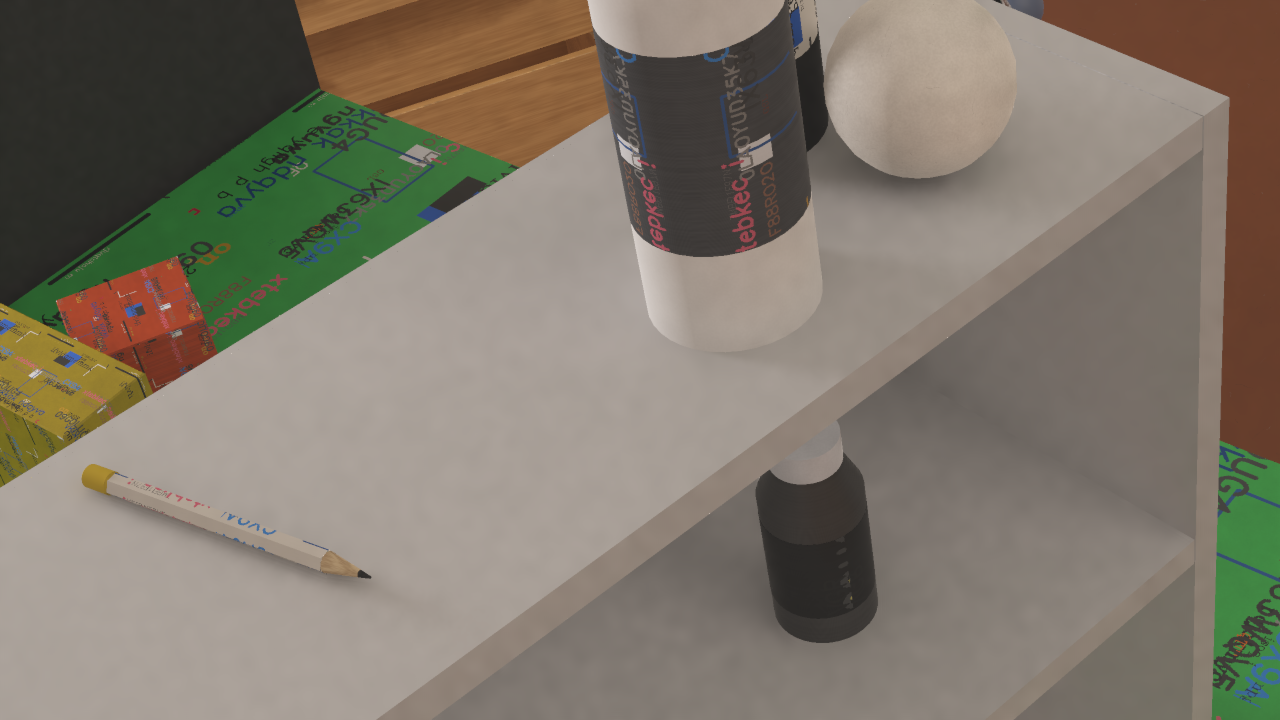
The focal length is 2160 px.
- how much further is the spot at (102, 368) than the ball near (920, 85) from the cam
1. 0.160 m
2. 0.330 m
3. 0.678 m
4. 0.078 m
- 2.
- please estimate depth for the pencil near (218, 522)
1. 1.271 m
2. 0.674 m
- 2.
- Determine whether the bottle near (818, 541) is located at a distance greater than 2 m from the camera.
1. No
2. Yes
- 1.
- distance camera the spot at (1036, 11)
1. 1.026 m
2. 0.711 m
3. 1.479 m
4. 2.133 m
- 3.
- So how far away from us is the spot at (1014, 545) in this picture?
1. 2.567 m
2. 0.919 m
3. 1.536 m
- 2.
